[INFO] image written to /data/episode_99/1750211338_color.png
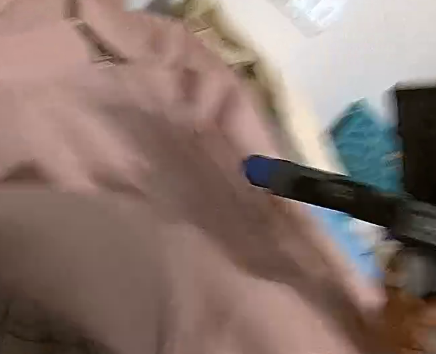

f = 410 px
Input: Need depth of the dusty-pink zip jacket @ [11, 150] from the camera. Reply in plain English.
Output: About 8.7 inches.
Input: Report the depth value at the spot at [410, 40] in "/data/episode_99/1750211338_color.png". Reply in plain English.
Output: It's 35.7 inches away.
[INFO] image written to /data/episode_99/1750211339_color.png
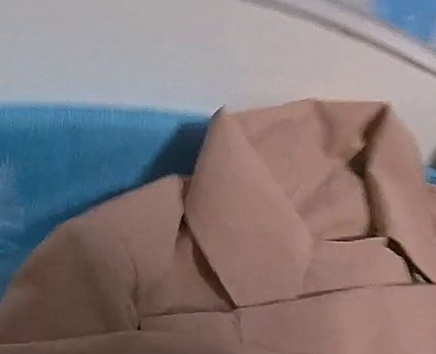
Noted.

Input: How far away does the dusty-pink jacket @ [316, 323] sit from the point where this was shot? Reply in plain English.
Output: Its depth is about 7.9 inches.
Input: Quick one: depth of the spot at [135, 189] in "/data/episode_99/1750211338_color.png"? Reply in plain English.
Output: 11.1 inches or so.
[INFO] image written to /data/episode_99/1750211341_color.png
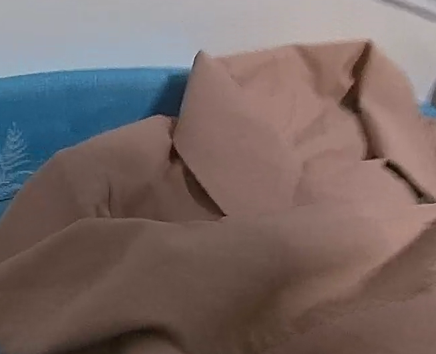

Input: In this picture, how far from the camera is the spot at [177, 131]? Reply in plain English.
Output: 9.5 inches or so.
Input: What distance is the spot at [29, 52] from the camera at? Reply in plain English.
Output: Estimated at 10.4 inches.
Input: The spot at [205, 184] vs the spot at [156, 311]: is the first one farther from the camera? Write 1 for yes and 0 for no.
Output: 1
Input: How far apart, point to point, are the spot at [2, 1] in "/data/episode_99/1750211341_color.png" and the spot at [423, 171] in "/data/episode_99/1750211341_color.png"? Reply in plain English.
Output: Around 12.6 inches, point to point.
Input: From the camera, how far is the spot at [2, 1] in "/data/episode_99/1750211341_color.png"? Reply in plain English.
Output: The depth is 9.3 inches.
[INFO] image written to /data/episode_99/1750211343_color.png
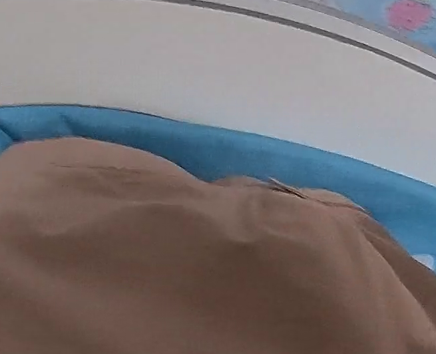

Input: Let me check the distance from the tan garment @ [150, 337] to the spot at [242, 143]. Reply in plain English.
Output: Approximately 8.2 inches.
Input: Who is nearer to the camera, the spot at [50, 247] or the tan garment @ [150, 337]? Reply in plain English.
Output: Looks like the tan garment @ [150, 337].
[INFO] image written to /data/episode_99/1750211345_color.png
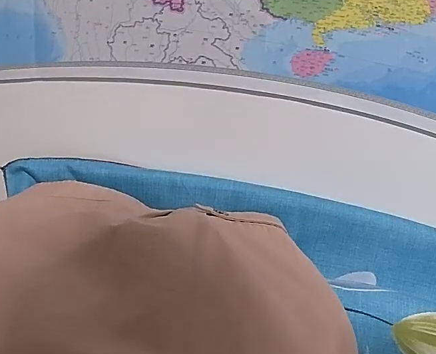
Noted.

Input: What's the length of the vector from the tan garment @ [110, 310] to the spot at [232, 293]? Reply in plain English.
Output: About 2.9 inches apart.
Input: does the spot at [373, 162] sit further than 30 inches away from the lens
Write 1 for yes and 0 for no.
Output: 0
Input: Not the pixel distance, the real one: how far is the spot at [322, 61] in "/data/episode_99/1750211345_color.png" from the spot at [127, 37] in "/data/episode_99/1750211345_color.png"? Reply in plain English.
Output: Just about 7.4 inches.
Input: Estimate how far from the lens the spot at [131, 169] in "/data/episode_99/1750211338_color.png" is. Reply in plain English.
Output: The camera is 11.8 inches from the spot at [131, 169] in "/data/episode_99/1750211338_color.png".
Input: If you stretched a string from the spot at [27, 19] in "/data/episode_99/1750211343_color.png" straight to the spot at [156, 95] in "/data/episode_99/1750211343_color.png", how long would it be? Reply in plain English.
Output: Looks like 4.6 inches.
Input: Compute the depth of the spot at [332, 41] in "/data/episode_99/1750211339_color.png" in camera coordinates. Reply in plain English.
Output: 11.1 inches, roughly.
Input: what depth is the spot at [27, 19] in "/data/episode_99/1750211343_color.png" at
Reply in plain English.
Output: It's about 10.9 inches away.
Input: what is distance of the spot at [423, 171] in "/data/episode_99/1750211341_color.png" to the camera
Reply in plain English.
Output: Around 11.5 inches.
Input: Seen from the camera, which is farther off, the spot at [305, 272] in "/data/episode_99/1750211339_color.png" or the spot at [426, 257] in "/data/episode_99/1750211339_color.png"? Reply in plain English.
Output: I'd go with the spot at [426, 257] in "/data/episode_99/1750211339_color.png".
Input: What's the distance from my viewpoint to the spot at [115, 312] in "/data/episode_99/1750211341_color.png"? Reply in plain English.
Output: About 5.1 inches.
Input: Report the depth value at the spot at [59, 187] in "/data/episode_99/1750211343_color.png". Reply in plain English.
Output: I'd estimate 8.2 inches.
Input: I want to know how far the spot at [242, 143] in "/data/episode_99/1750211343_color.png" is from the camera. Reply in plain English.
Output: 12.9 inches from the camera.
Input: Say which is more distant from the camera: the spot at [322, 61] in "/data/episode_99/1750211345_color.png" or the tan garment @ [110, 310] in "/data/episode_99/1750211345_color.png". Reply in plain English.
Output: That's the spot at [322, 61] in "/data/episode_99/1750211345_color.png".
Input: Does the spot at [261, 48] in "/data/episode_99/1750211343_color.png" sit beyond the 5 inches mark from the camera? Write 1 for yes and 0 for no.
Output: 1
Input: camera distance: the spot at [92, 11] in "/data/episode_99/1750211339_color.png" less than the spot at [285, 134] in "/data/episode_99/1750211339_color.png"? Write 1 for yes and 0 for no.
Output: 1
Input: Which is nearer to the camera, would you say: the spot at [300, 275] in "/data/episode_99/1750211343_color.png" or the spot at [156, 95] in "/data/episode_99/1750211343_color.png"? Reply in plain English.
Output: Looks like the spot at [300, 275] in "/data/episode_99/1750211343_color.png".
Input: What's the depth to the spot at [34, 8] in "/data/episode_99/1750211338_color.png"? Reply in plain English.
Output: It's roughly 14.1 inches from the lens.
